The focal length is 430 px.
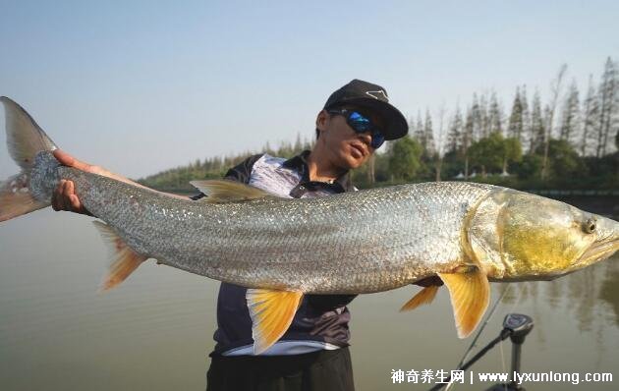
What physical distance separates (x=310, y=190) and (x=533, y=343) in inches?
294

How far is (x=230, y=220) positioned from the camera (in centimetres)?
290

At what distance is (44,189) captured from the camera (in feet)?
10.1

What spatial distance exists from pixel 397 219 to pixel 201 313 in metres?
9.13

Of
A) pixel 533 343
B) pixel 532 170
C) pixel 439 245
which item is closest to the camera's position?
pixel 439 245

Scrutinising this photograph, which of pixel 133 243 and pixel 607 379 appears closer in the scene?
pixel 133 243

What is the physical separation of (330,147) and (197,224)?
133 centimetres

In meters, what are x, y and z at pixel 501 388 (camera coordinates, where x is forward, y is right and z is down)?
(4.88, 2.19, 2.20)

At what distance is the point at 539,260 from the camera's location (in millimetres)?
2842

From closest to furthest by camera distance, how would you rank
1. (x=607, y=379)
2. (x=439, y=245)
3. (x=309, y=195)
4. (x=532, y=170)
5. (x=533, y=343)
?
(x=439, y=245) < (x=309, y=195) < (x=607, y=379) < (x=533, y=343) < (x=532, y=170)

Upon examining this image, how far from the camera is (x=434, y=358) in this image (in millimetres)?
8172

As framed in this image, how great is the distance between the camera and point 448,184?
298cm

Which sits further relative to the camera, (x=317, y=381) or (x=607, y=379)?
(x=607, y=379)

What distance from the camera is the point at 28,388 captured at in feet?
24.8

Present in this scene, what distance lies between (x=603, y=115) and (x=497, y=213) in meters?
62.4

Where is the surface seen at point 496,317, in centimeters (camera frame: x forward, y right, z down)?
(1013, 444, 290)

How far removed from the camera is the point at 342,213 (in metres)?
2.87

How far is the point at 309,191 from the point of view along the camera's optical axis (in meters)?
3.53

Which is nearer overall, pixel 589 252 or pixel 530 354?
pixel 589 252

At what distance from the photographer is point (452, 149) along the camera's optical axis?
2803 inches

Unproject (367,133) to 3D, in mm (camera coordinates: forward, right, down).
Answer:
(3621, 496, -529)

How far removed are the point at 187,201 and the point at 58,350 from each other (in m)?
8.04

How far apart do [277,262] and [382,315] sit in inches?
319
